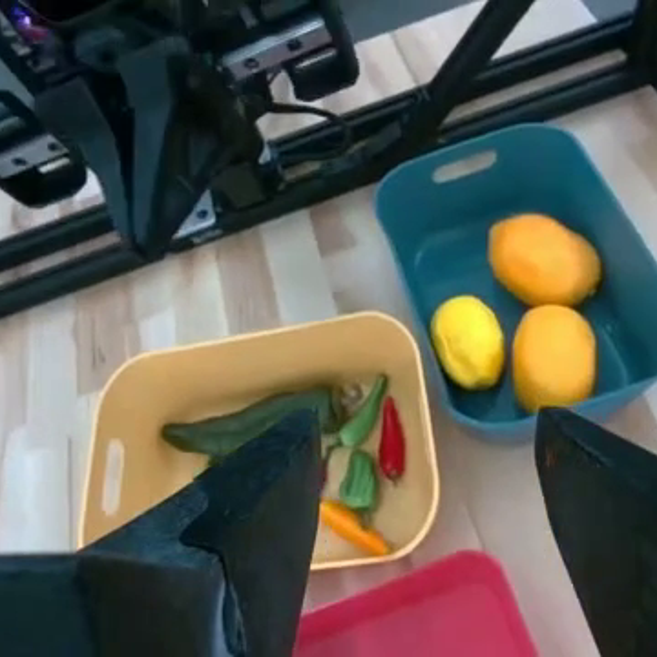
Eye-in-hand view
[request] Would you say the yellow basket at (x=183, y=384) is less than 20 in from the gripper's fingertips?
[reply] yes
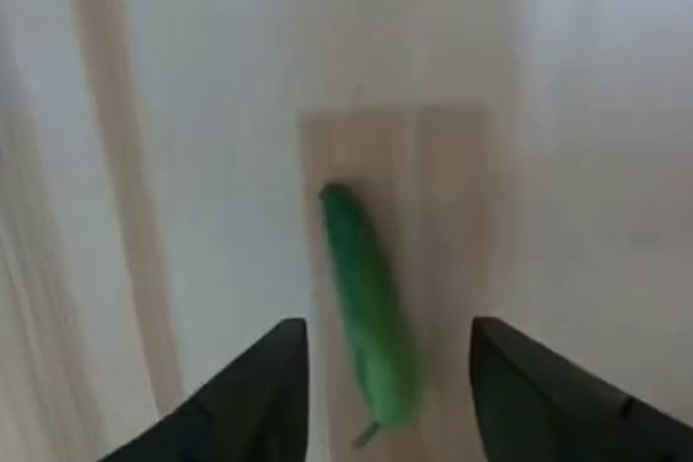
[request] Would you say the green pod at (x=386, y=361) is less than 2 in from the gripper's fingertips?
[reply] yes
